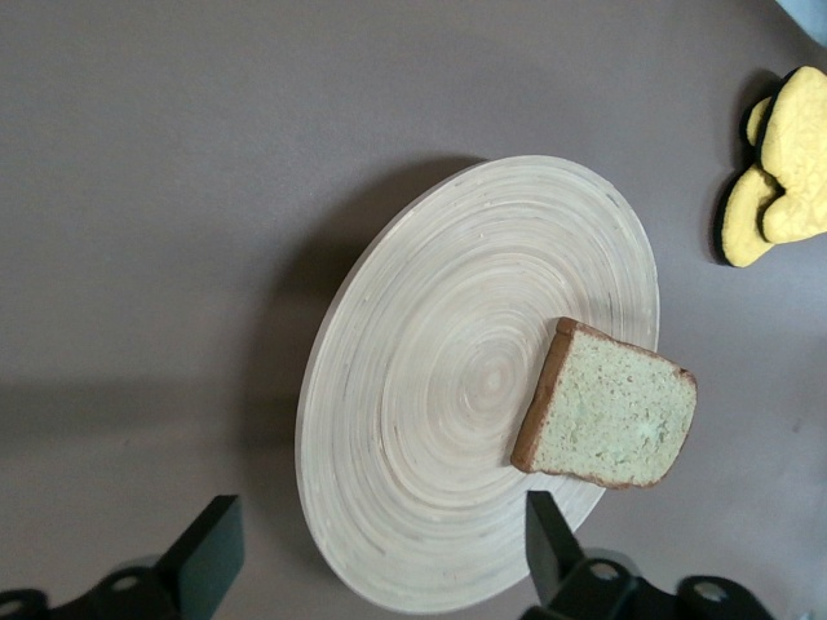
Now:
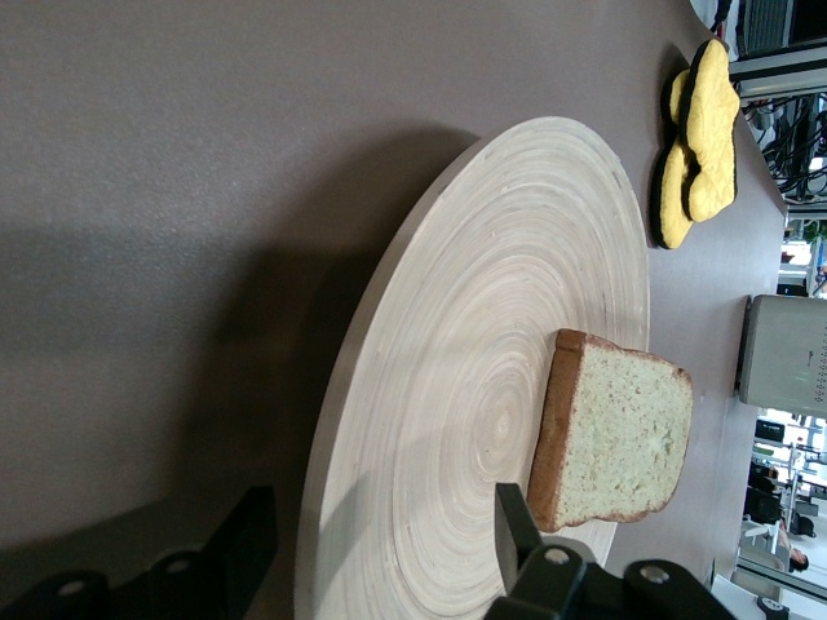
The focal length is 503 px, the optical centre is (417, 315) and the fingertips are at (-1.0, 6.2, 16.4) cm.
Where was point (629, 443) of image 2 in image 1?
[616, 421]
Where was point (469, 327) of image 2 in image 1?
[462, 300]
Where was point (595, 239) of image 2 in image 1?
[596, 247]
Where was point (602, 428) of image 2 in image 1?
[588, 402]
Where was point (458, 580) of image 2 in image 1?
[438, 482]
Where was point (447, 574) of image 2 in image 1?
[428, 473]
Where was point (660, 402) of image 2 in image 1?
[656, 394]
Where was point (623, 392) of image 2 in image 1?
[613, 377]
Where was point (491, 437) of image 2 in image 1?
[481, 387]
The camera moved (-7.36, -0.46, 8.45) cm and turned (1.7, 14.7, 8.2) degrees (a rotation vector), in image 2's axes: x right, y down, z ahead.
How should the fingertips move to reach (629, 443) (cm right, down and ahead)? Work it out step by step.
Same point in image 1: (616, 421)
Lens distortion: small
With the camera's turn undone = (616, 421) rotated by (-1.7, -14.7, -8.2) degrees = (492, 410)
Disparity in x = 492 - 629 = -137 px
Pixels from centre = 492 - 417 = 75 px
Depth = (focal length · move right - pixels from centre · move ahead) / disparity = (503 · (-7.36) - 75 · 8.45) / (-137) = (-3702.08 - 633.75) / (-137) = -4335.83 / (-137) = 31.6 cm
Right of the camera ≈ 13.5 cm
Down from the camera ≈ 8.1 cm
From the fingertips = (right, down, depth) - fingertips = (13.5, 8.1, 31.6) - (-1.0, 6.2, 16.4) = (14.5, 1.9, 15.2) cm
Between the fingers? no
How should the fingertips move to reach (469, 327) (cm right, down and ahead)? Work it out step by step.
Same point in image 1: (462, 300)
Lens distortion: small
With the camera's turn undone = (462, 300) rotated by (-1.7, -14.7, -8.2) degrees = (331, 318)
Disparity in x = 331 - 469 = -138 px
Pixels from centre = 331 - 417 = -86 px
Depth = (focal length · move right - pixels from centre · move ahead) / disparity = (503 · (-7.36) - (-86) · 8.45) / (-138) = (-3702.08 - (-726.7)) / (-138) = -2975.38 / (-138) = 21.6 cm
Right of the camera = (x - centre x) · depth / focal length = (469 - 417) · 21.6 / 503 = 2.2 cm
Down from the camera = (y - centre y) · depth / focal length = (327 - 315) · 21.6 / 503 = 0.5 cm
From the fingertips = (right, down, depth) - fingertips = (2.2, 0.5, 21.6) - (-1.0, 6.2, 16.4) = (3.2, -5.7, 5.2) cm
Between the fingers? no
